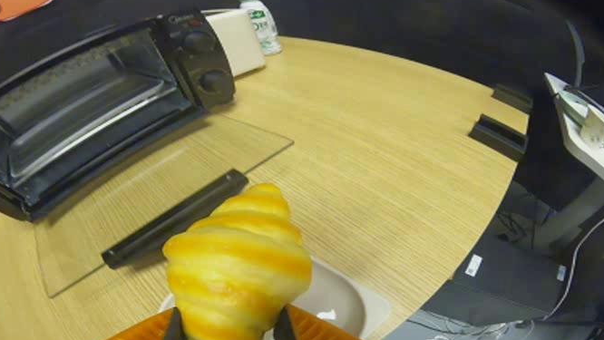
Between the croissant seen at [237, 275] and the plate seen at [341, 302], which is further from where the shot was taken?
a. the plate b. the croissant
a
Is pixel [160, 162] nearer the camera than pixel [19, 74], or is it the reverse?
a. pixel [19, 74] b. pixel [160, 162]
a
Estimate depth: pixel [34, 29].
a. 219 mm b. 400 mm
b
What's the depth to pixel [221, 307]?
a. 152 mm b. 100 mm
b
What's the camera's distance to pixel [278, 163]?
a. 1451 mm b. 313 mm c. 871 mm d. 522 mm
b
